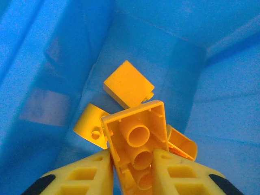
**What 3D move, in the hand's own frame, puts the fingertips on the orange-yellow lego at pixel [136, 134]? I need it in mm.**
Right 2 mm; up 18 mm; back 1 mm

